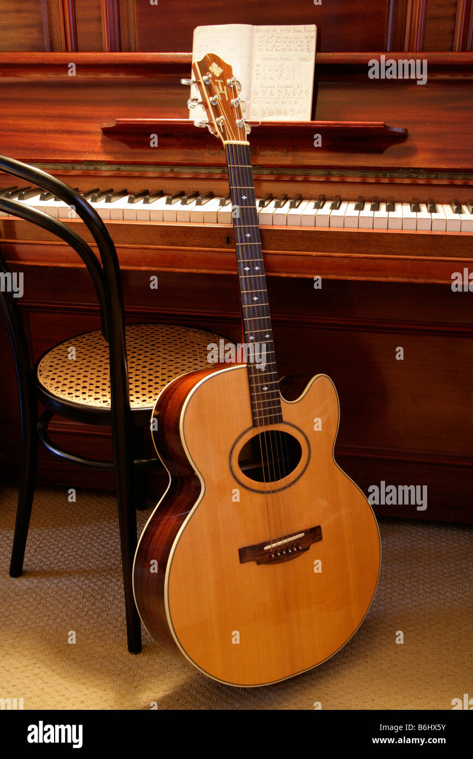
> How much is the distance from the guitar bridge seen at (281, 547) to the guitar string seen at (241, 262)? (in m)
Estimated: 0.45 meters.
> From this vantage point, how far off is the point at (447, 377)? (in m)
About 1.93 meters.
> depth of the guitar string seen at (241, 262)
(in m)
1.56 meters or so.
> Compute the norm of the vector from the open notebook seen at (264, 67) to the guitar neck seen at (252, 288). (in m)
Around 0.47 meters.
